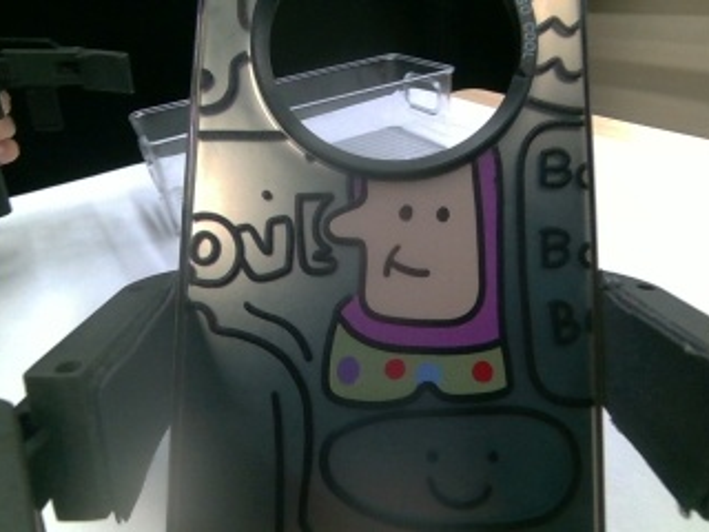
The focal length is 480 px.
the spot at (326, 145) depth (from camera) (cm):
8.3
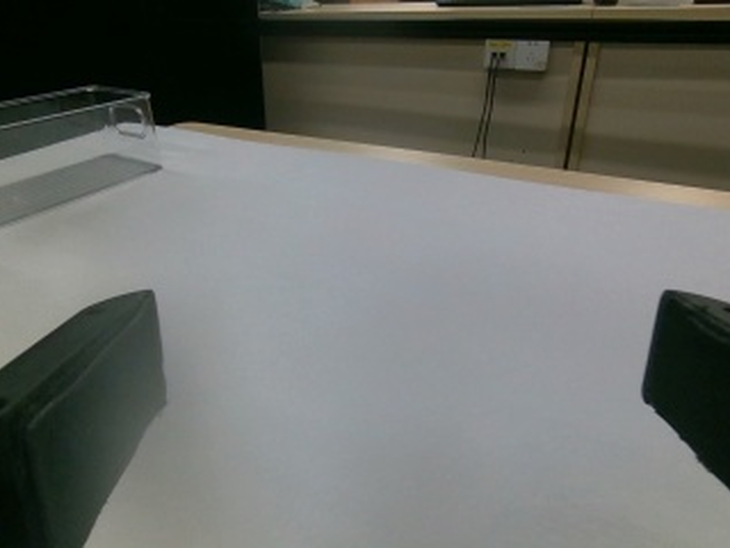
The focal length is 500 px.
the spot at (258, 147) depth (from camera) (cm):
54.9
